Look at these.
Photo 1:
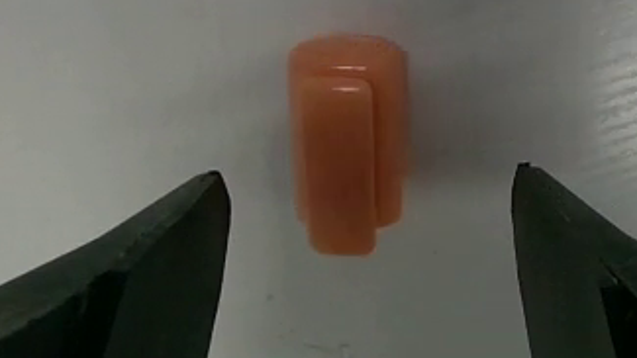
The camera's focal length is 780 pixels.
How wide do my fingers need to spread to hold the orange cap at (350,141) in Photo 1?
2.5 cm
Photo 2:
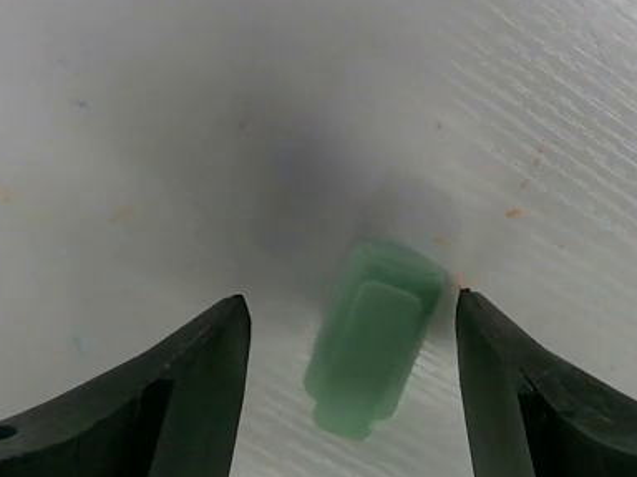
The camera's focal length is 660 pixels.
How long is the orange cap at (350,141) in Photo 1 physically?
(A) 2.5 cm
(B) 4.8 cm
B
